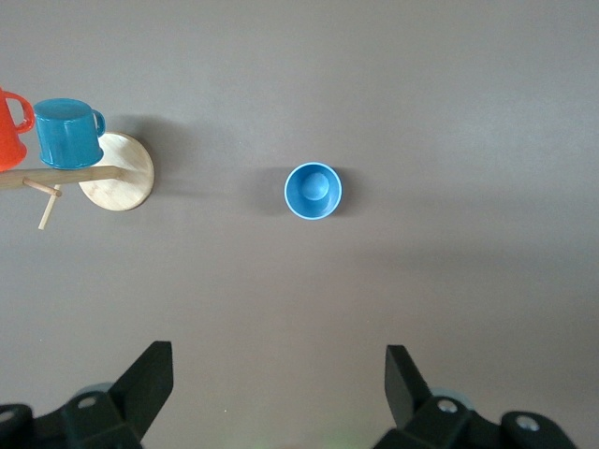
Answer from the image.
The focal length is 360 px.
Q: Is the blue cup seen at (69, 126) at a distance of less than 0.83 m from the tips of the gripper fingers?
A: yes
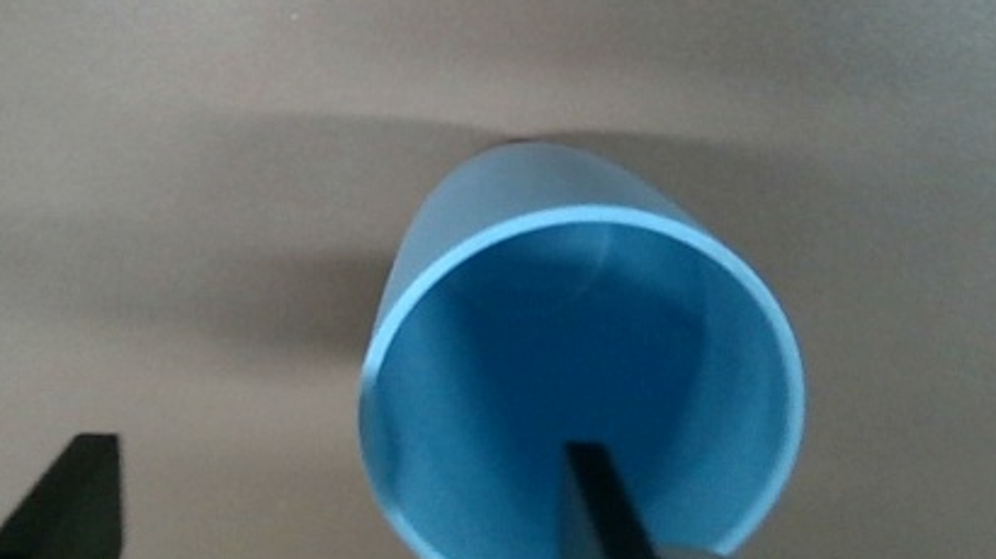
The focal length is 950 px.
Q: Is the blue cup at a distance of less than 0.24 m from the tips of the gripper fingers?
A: yes
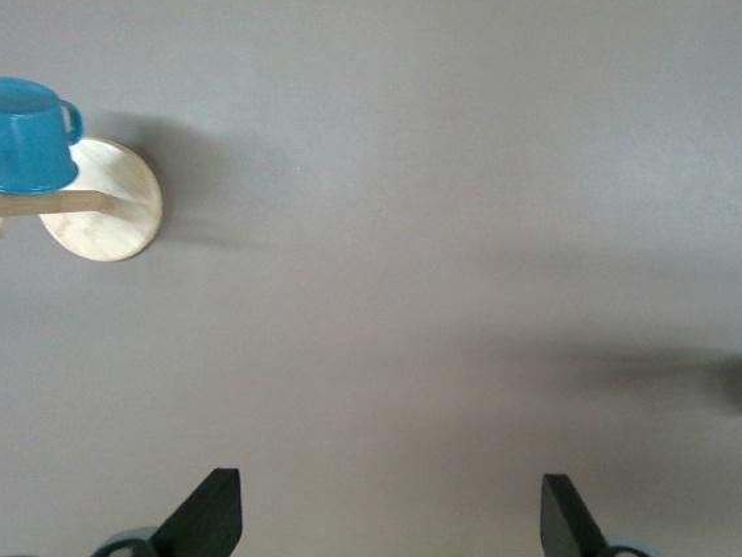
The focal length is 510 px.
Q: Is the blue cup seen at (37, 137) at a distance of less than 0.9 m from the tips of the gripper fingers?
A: yes
